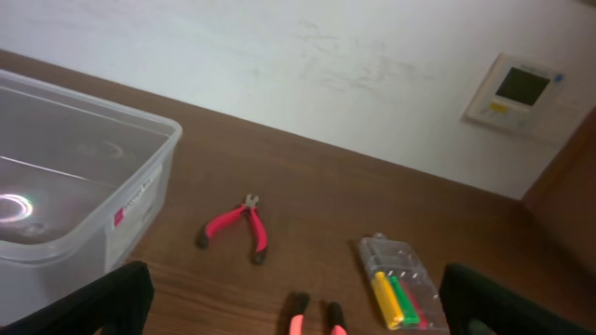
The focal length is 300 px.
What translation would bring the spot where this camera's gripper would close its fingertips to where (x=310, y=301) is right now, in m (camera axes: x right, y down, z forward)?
(0.015, 0.098, 0.200)

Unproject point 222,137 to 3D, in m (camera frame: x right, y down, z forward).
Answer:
(-0.127, -0.051, 0.525)

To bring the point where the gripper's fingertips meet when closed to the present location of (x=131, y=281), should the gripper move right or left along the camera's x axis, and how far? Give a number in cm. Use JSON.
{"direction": "left", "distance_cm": 4.6}

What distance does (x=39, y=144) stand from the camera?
314 millimetres

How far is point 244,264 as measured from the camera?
12.15 inches

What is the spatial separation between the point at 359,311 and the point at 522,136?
54.8 cm

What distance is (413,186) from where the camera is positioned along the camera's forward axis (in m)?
0.59

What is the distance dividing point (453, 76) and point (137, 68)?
0.60 metres

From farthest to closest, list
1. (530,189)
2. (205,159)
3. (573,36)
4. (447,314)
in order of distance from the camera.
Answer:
(530,189) > (573,36) > (205,159) > (447,314)

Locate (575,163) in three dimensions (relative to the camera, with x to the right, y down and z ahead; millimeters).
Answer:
(562, -6, 599)

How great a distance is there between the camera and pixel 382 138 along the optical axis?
0.63 m

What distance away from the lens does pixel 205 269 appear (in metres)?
0.29

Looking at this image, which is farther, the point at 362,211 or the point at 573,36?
the point at 573,36

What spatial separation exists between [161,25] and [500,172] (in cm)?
75.0

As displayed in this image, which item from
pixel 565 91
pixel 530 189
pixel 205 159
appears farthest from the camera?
pixel 530 189

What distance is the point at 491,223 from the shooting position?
550 mm

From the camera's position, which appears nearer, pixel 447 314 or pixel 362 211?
pixel 447 314

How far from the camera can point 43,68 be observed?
0.55m

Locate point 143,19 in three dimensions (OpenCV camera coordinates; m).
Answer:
(-0.271, -0.264, 0.537)

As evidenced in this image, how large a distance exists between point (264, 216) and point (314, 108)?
0.30 m

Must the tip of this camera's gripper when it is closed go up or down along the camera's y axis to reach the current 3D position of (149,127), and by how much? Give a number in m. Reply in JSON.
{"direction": "up", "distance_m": 0.072}

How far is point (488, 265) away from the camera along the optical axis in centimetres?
43.4

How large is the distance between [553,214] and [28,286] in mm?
813

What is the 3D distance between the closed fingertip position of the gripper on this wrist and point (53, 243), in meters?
0.14

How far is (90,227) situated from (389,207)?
0.42 m

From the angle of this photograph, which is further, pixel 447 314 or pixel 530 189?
pixel 530 189

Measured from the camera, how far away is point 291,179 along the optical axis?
477 millimetres
